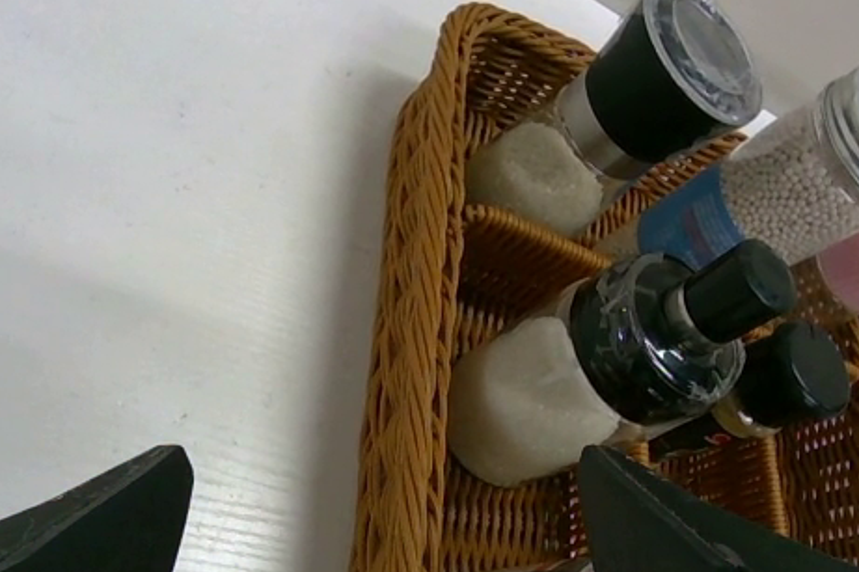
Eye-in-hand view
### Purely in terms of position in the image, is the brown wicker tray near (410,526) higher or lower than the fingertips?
lower

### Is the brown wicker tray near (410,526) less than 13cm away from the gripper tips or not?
yes

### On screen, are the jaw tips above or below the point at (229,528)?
above

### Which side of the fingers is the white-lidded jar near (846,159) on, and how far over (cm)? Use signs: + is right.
17.2

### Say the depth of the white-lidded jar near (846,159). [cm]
27.1

